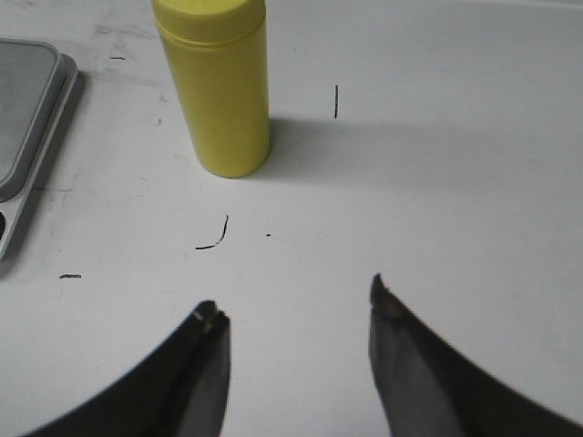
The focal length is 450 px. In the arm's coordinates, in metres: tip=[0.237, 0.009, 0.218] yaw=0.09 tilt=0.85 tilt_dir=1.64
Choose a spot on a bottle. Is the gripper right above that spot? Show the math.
Bottle: pixel (213, 38)
Going straight down, the gripper lands at: (294, 404)
Offset right in the picture ≈ -0.041 m
Offset up in the picture ≈ 0.166 m
Picture right, in the arm's axes = (cos(yaw), sin(yaw)) = (cos(0.09), sin(0.09)) = (0.996, 0.090)
Picture up, in the arm's axes = (-sin(yaw), cos(yaw)) = (-0.090, 0.996)
Move = offset right × picture right + offset up × picture up = -0.041 × (0.996, 0.090) + 0.166 × (-0.090, 0.996) = (-0.056, 0.162) m
New position = tip + move = (0.237, 0.009) + (-0.056, 0.162) = (0.181, 0.171) m
Distance to move = √((-0.056)² + 0.162²) = 0.171 m
Lined up (within 0.02 m)? 0.171 ≥ 0.02, so no
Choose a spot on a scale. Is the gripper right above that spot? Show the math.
Scale: pixel (37, 75)
Going straight down, the gripper lands at: (294, 404)
Offset right in the picture ≈ -0.203 m
Offset up in the picture ≈ 0.242 m
Picture right, in the arm's axes = (cos(yaw), sin(yaw)) = (cos(0.09), sin(0.09)) = (0.996, 0.090)
Picture up, in the arm's axes = (-sin(yaw), cos(yaw)) = (-0.090, 0.996)
Move = offset right × picture right + offset up × picture up = -0.203 × (0.996, 0.090) + 0.242 × (-0.090, 0.996) = (-0.224, 0.223) m
New position = tip + move = (0.237, 0.009) + (-0.224, 0.223) = (0.013, 0.232) m
Distance to move = √((-0.224)² + 0.223²) = 0.316 m
Lined up (within 0.02 m)? 0.316 ≥ 0.02, so no
